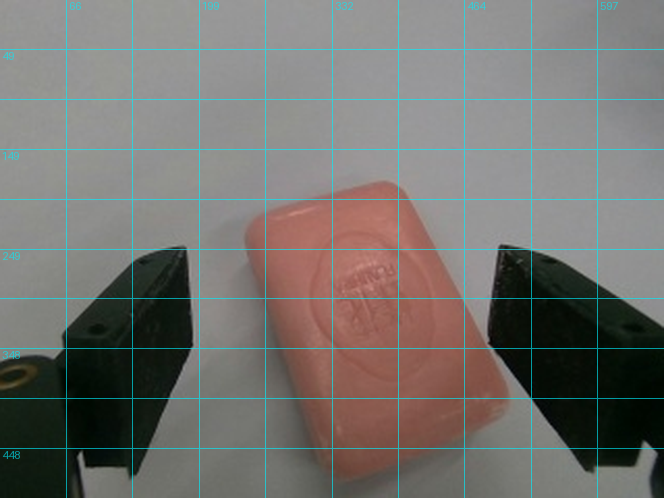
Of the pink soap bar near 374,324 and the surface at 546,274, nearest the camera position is the surface at 546,274.
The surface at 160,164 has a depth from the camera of 7 inches.
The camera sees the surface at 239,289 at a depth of 6 inches.
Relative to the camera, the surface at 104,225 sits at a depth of 6 inches.
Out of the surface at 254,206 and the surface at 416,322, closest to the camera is the surface at 416,322.
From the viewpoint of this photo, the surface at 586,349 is 3 inches away.
